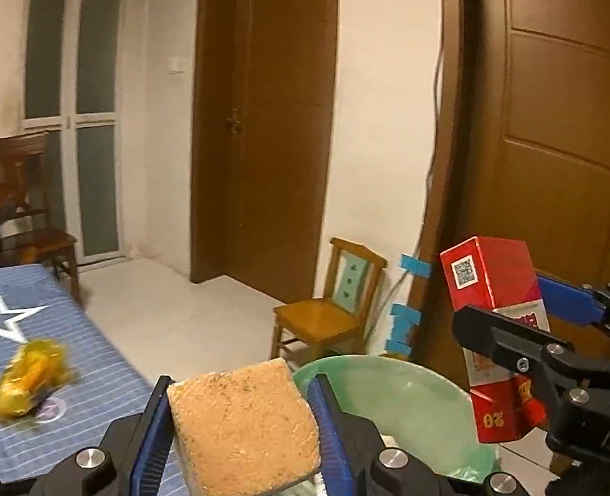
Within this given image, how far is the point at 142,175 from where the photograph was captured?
226.5 centimetres

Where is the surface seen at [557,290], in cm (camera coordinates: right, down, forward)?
(12.9, 1.7, 16.2)

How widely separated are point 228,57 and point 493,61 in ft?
4.347

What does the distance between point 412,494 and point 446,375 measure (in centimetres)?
158.4

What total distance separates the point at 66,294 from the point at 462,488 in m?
0.553

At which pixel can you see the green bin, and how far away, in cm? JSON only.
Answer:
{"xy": [399, 405], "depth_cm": 43.4}

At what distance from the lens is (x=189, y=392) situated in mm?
93

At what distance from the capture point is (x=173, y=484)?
23.3 centimetres

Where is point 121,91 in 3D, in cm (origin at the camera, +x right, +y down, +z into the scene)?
(-105.9, -97.8, 198.9)

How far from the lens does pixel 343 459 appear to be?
75 mm

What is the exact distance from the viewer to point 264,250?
79.12 inches

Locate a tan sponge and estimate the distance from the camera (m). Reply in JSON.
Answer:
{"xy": [246, 440], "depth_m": 0.087}

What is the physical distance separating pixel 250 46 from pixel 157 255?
1.417 metres

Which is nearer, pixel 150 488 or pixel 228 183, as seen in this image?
pixel 150 488

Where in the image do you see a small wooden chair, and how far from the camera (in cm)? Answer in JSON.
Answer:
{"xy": [330, 312], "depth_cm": 141.1}

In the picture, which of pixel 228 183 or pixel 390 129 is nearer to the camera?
pixel 390 129

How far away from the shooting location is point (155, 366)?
4.500ft

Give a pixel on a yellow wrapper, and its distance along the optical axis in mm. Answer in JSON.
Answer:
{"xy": [28, 381], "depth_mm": 262}

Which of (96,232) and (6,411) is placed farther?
(96,232)

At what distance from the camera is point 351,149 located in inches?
53.48

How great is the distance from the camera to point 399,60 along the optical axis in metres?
1.163
